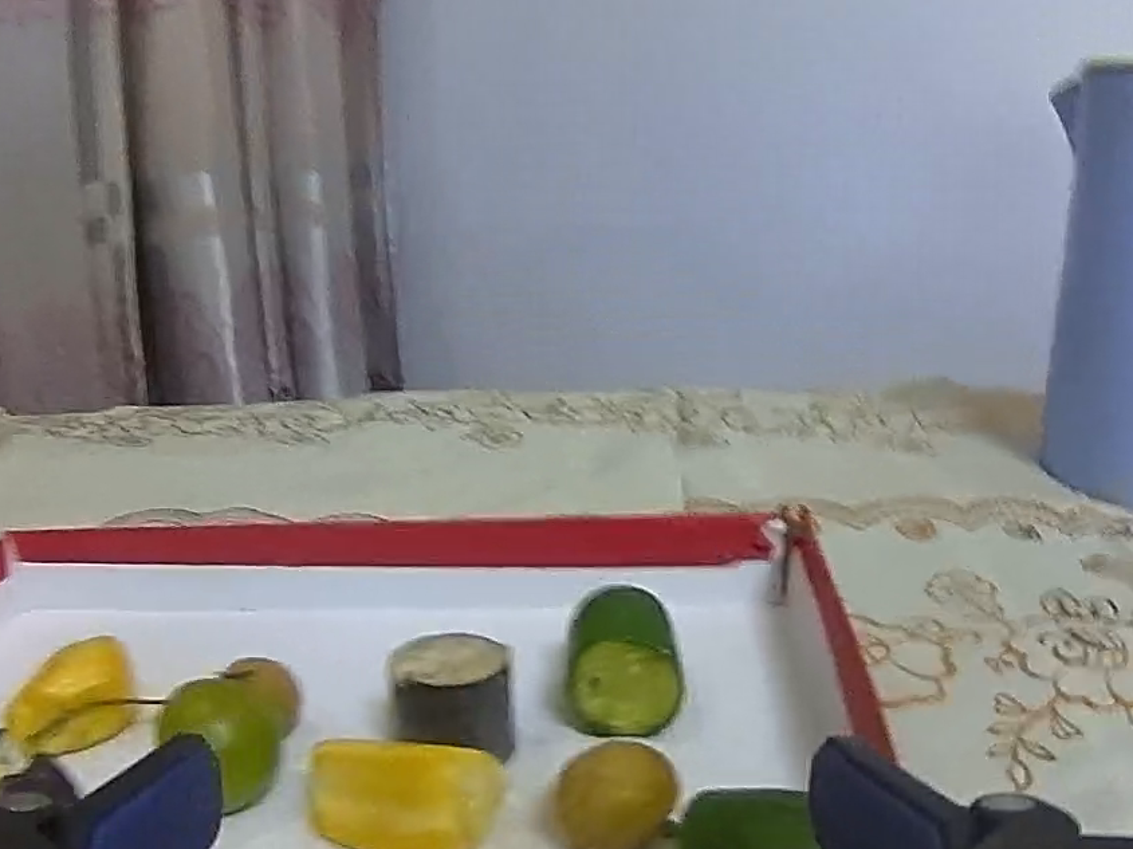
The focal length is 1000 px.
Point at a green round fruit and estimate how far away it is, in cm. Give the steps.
Pixel: (221, 710)
Edges: (181, 686), (272, 784)
Span in the image = √((272 - 181)² + (784 - 686)²) = 134 px
Actual span ≈ 3.5 cm
Depth = focal length × actual span / span in the image = 1000 × 3.5 / 134 = 26.1 cm
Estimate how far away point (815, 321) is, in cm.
114.2
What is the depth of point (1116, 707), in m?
0.274
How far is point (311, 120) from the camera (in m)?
1.149
